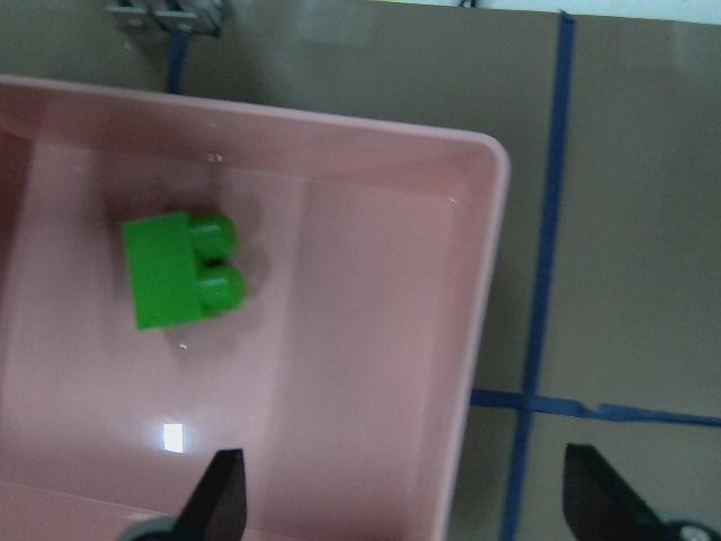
width of the green block in scene: 5.1 centimetres
range to the green block: 29.3 centimetres
